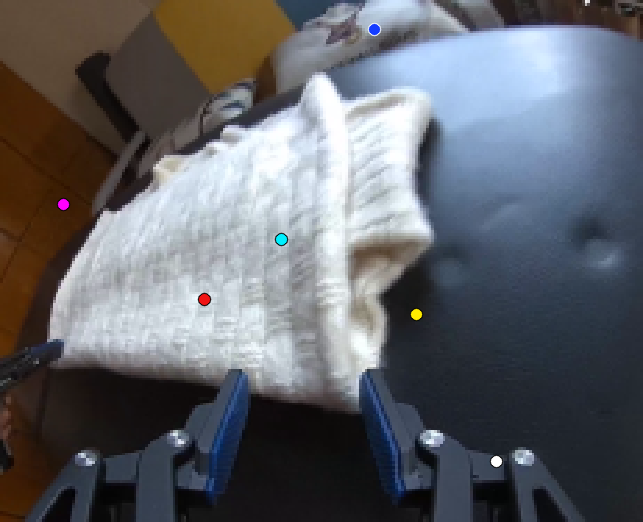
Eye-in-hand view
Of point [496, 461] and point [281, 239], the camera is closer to point [496, 461].
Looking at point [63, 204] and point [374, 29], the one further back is point [63, 204].
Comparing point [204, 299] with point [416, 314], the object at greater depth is point [204, 299].
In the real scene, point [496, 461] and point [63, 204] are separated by 174.9 cm, point to point.
